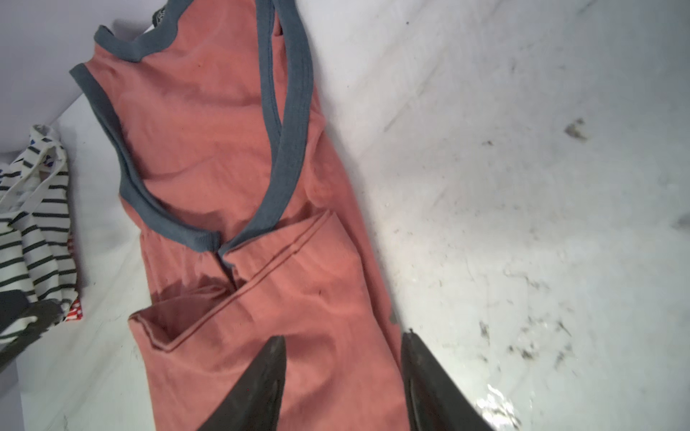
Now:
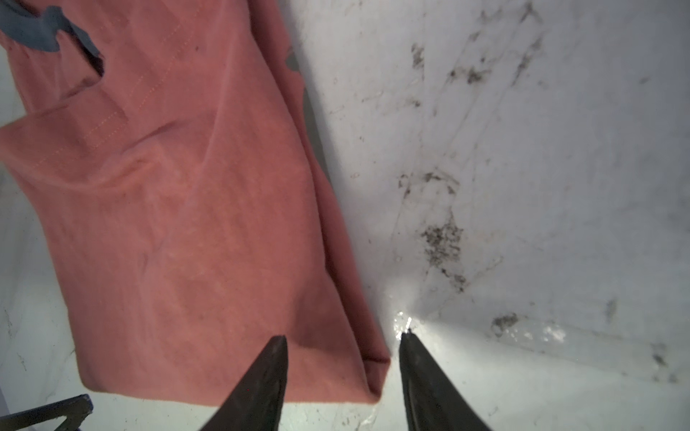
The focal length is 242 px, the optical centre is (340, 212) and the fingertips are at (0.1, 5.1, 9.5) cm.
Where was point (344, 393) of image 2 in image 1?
out of view
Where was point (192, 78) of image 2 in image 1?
[311, 306]
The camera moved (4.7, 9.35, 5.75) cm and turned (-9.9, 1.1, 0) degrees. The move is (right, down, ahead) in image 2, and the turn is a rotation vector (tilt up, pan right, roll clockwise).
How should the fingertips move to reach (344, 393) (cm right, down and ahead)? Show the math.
Same point in image 1: out of view, so can't triangulate
Estimated depth ≈ 12.1 cm
Right of the camera ≈ 0.2 cm
Down from the camera ≈ 8.5 cm
From the fingertips = (right, down, depth) − fingertips = (0.2, 8.5, 12.1) − (0.1, 5.1, 9.5) = (0.1, 3.4, 2.6) cm
Between the fingers? no
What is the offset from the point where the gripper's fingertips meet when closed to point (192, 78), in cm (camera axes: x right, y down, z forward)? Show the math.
Same point in image 1: (311, 306)
Lens distortion: small, but non-square pixels can throw off triangulation
Estimated depth ≈ 12.4 cm
Right of the camera ≈ -7.6 cm
Down from the camera ≈ -6.4 cm
From the fingertips = (right, down, depth) − fingertips = (-7.6, -6.4, 12.4) − (0.1, 5.1, 9.5) = (-7.7, -11.5, 2.9) cm
Between the fingers? no
